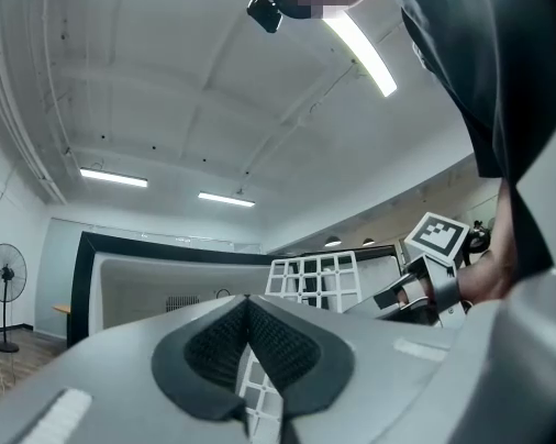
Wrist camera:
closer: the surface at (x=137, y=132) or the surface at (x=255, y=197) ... The surface at (x=137, y=132).
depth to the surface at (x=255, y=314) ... 10 cm.
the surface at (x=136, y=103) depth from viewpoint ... 175 cm.
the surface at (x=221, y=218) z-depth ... 487 cm.
